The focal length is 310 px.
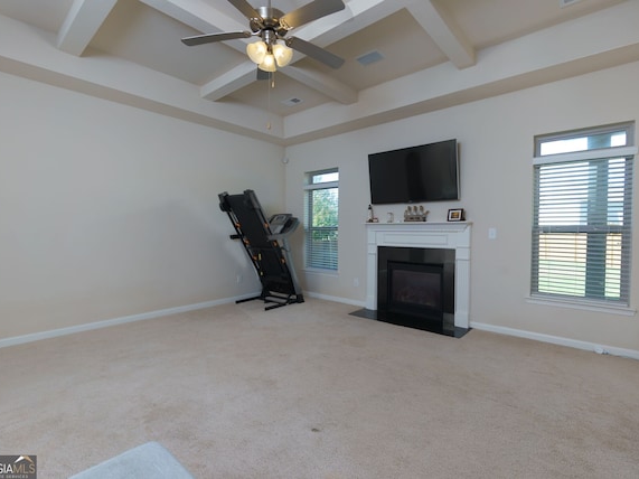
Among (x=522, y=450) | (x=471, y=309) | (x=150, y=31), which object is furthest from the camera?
(x=471, y=309)

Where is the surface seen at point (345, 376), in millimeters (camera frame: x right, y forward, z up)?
(218, 2632, -1152)

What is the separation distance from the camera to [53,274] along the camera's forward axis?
3.60 meters

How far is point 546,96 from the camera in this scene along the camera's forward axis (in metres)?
3.39

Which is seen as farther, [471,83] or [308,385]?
[471,83]

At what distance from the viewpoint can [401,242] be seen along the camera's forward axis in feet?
14.8

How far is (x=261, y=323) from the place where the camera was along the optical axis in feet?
13.3

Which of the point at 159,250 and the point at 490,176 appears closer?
the point at 490,176

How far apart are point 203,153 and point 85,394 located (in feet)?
11.8

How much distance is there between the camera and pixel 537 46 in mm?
3098

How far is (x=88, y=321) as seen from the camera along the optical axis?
3.86 m

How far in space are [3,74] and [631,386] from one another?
6.43m

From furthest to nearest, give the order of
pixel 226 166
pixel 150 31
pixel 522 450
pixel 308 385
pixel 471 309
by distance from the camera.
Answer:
1. pixel 226 166
2. pixel 471 309
3. pixel 150 31
4. pixel 308 385
5. pixel 522 450

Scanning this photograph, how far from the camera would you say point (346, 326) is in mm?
3992

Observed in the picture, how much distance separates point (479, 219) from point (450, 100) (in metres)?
1.53

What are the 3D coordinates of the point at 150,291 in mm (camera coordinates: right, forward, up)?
(-2344, 4387, -723)

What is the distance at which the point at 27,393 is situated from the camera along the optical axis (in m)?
2.36

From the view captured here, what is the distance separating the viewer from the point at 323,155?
18.0ft

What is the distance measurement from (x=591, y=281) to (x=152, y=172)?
5.45 meters

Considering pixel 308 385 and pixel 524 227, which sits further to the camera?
pixel 524 227

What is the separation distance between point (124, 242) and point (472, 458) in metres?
4.33

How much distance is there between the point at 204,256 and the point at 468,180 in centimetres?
398

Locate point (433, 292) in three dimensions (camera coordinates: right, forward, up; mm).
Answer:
(1561, 4257, -725)
